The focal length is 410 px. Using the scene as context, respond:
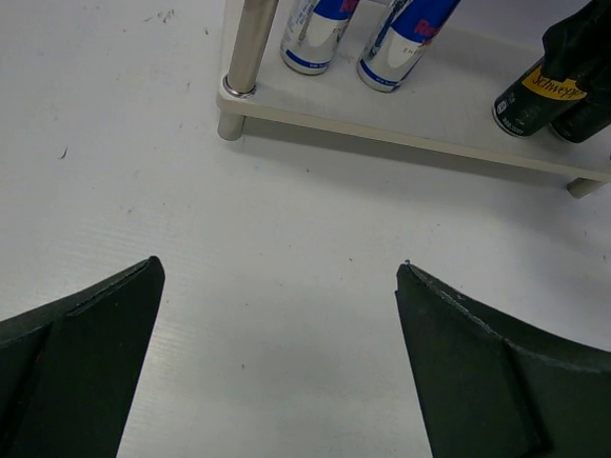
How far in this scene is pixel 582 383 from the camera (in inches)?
2.19

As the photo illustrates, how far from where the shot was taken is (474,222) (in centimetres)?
47.1

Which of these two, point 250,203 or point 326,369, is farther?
point 250,203

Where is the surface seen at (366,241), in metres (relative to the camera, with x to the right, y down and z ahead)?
(0.060, 0.012, 0.415)

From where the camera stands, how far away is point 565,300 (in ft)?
1.52

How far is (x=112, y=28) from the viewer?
432mm

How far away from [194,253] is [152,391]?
114 millimetres

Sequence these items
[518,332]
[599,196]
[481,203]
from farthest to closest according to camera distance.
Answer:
[599,196] → [481,203] → [518,332]

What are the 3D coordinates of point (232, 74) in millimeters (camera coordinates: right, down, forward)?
(-62, -132, 347)

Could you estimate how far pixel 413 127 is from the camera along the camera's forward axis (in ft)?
1.35

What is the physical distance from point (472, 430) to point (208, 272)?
0.29 m

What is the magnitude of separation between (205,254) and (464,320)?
0.29 metres

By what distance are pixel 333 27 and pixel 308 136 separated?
0.403ft

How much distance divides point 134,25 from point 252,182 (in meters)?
0.23

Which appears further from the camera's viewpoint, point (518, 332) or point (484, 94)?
point (484, 94)

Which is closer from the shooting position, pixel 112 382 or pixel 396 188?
pixel 112 382

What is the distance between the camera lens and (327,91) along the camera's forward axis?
0.40 m

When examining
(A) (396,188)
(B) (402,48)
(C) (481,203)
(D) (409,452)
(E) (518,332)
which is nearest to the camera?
(E) (518,332)

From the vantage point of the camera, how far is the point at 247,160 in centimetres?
41.2

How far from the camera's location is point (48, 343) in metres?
0.08

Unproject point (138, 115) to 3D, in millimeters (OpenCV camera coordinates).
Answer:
(-163, -111, 396)

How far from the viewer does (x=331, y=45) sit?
37.4 centimetres

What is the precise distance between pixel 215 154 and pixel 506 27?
0.49 meters
